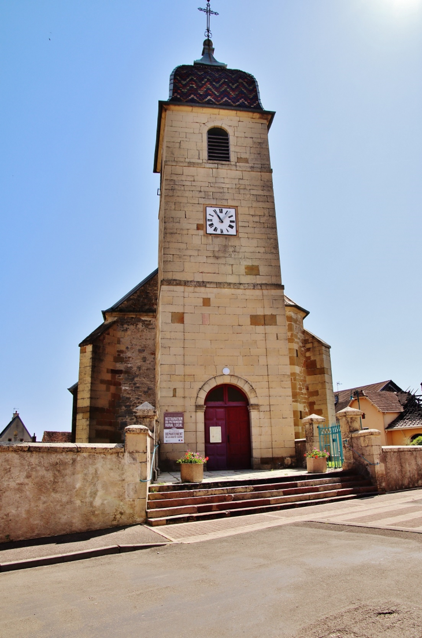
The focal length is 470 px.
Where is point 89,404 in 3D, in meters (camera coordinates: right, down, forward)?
(-4.26, 2.99, 16.34)

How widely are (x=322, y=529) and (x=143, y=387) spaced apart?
1170 cm

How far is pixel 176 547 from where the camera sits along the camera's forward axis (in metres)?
6.26

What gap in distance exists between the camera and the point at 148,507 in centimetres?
849

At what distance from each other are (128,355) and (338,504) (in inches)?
418

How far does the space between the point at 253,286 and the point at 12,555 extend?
35.9 feet

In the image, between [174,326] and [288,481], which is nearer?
[288,481]

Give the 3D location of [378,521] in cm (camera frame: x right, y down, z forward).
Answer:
(257, 311, 716)

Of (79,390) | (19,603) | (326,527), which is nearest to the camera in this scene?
(19,603)

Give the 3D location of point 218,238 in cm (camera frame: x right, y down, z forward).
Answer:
(26, -272, 1576)

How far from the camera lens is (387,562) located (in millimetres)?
4855

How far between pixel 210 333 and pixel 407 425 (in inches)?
748

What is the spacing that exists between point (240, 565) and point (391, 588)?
166 cm

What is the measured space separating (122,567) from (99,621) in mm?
1749

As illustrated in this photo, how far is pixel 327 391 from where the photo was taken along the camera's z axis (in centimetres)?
1777

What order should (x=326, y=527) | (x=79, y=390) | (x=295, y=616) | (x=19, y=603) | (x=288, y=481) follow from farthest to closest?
1. (x=79, y=390)
2. (x=288, y=481)
3. (x=326, y=527)
4. (x=19, y=603)
5. (x=295, y=616)

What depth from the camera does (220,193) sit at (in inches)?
642

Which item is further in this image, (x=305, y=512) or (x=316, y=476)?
(x=316, y=476)

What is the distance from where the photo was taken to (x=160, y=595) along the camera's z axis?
4.28 metres

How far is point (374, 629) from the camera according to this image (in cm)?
329

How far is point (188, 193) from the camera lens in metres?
16.0

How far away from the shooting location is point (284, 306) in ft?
51.7

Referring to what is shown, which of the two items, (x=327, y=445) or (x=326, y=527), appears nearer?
(x=326, y=527)
